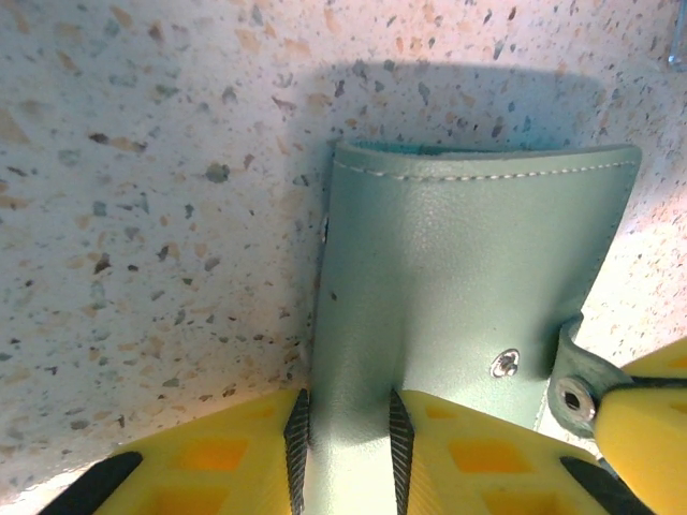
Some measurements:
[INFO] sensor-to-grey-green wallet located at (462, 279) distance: 8.3 cm
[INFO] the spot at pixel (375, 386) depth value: 8.7 cm
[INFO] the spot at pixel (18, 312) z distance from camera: 6.2 cm
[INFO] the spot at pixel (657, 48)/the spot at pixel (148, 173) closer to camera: The spot at pixel (148, 173)
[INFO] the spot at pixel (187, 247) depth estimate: 7.0 cm
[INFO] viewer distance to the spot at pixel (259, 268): 7.9 cm
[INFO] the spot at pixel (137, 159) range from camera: 6.1 cm
